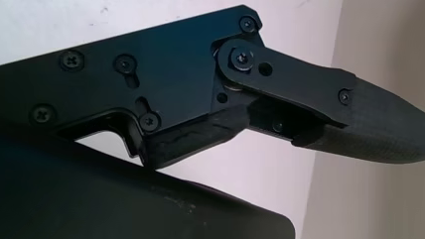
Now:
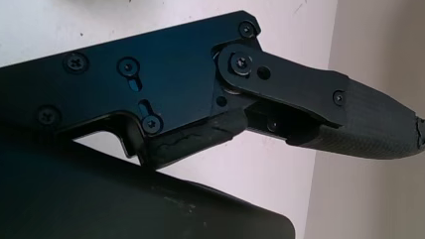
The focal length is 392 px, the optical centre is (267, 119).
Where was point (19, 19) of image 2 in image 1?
out of view
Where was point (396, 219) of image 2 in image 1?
[396, 221]
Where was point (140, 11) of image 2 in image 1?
out of view
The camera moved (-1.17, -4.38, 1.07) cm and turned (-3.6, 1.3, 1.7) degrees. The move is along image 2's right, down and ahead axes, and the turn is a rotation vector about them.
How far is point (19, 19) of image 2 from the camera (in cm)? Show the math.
Same point in image 1: out of view, so can't triangulate
Depth ≈ 18.0 cm
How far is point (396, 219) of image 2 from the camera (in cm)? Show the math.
Same point in image 1: (396, 221)
Lens distortion: small
Corrected for the turn = (396, 221) rotated by (3.6, -1.3, -1.7) degrees = (387, 191)
Disparity in y = 191 - 219 = -28 px
Pixels from centre = 191 - 119 = 72 px
Depth = (focal length × move down - pixels from centre × move ahead) / disparity = (392 × (-4.38) - 72 × 1.07) / (-28) = (-1716.96 - 77.04) / (-28) = -1794 / (-28) = 64.1 cm
